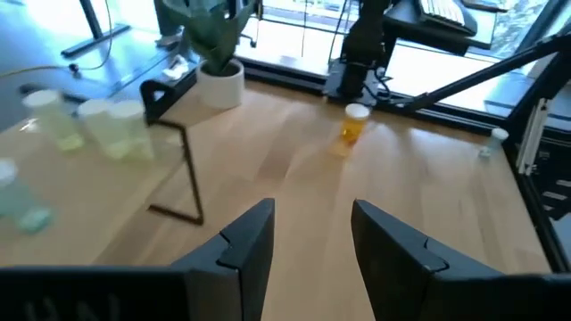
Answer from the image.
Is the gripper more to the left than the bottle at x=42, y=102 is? No.
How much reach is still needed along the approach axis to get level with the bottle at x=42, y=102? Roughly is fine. Around 7 in.
